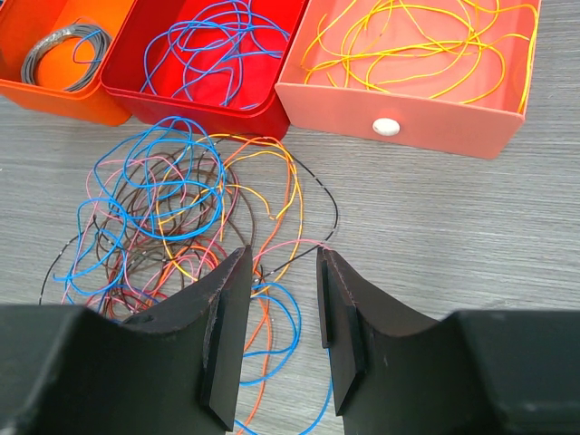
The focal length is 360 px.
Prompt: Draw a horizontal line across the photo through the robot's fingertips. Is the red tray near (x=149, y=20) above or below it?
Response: In the photo, the red tray near (x=149, y=20) is above the robot's fingertips.

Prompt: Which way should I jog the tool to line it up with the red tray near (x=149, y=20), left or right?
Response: It's left for the red tray near (x=149, y=20).

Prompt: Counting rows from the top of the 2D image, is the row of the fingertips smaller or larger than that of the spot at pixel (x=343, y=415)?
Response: The row number is smaller for the fingertips.

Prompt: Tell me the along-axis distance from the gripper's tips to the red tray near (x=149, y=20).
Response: About 0.326 m, forward only.

